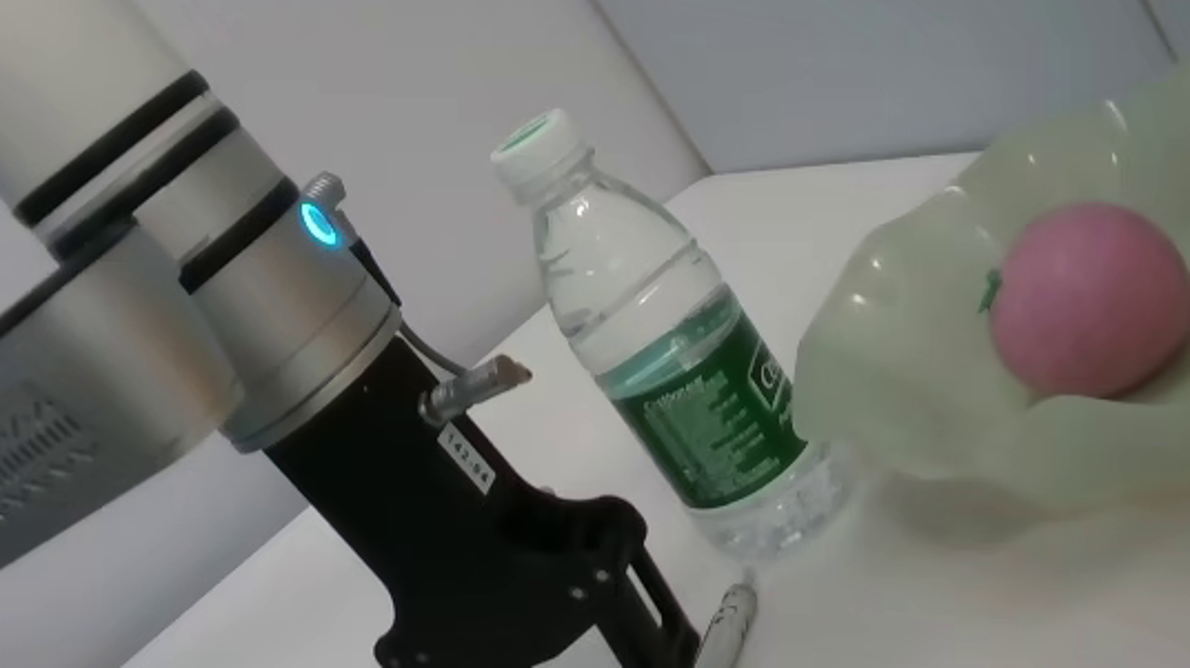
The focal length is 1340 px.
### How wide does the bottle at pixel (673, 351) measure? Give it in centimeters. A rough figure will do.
6

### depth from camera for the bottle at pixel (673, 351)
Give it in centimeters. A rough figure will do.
47

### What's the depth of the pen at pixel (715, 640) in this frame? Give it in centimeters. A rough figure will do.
46

